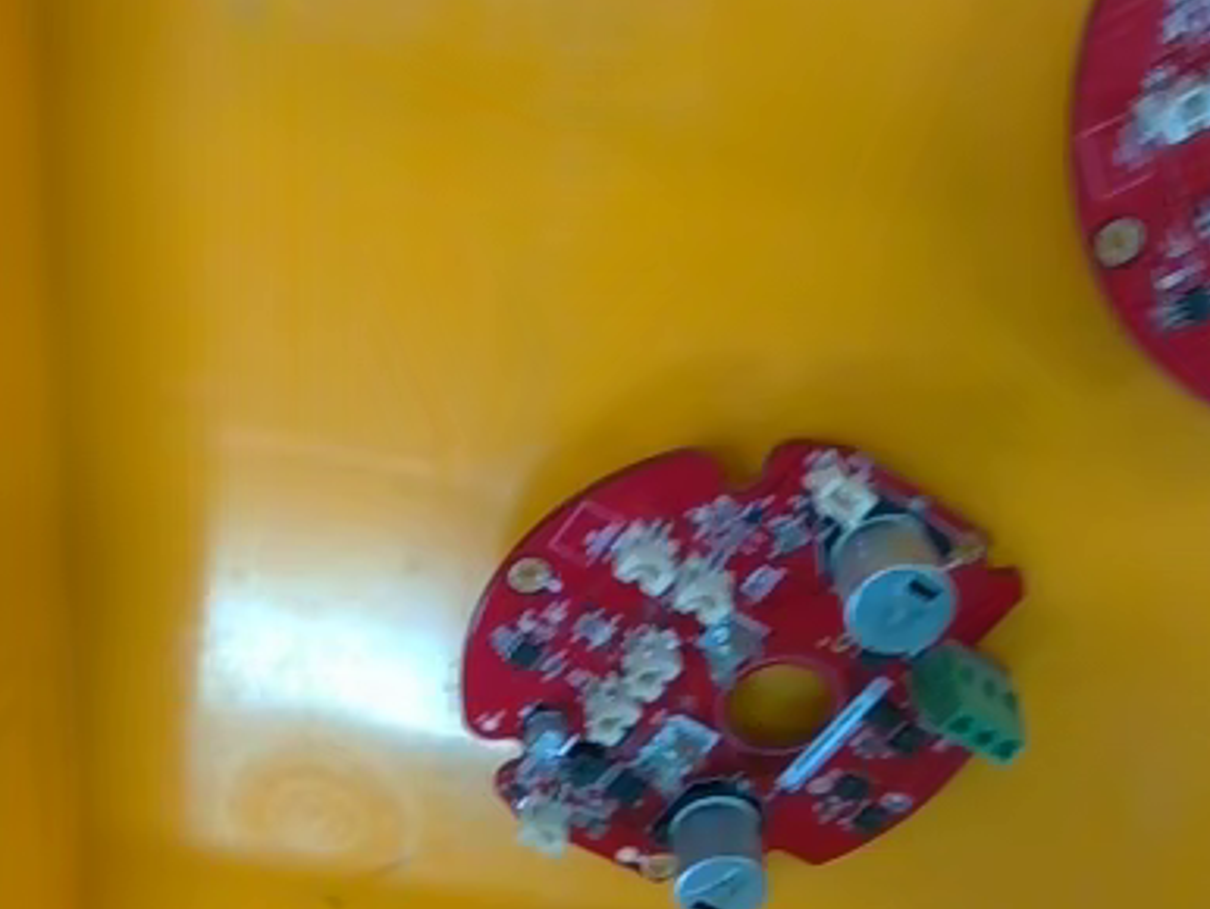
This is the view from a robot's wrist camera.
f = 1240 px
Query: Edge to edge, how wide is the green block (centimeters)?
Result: 2.0
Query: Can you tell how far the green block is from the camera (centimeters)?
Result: 19.7
